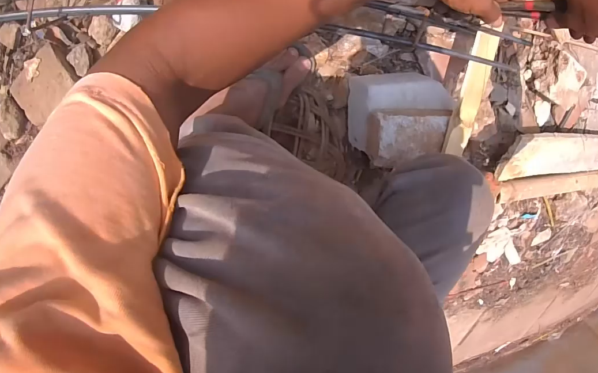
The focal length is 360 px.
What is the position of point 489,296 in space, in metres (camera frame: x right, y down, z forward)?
(0.656, 0.408, 1.079)

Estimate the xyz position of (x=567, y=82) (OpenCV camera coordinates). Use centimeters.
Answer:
(49.7, -19.1, 50.1)

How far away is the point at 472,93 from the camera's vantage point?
428mm

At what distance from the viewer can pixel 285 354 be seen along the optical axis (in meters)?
0.095

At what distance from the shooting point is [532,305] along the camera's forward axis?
4.302ft

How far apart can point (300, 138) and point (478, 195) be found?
0.295 meters

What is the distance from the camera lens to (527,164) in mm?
628

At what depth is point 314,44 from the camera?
19.16 inches

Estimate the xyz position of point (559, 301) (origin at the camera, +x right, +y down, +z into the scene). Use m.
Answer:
(1.337, 0.655, 1.424)

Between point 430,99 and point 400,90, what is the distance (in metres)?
0.059

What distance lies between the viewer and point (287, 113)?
0.550m

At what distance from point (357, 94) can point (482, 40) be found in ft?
0.651

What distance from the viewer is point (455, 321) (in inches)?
44.93

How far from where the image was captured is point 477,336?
1.286 m

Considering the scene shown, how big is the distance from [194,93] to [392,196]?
0.253 metres

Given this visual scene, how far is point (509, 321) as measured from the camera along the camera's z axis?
1321 millimetres

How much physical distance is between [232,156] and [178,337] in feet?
0.310
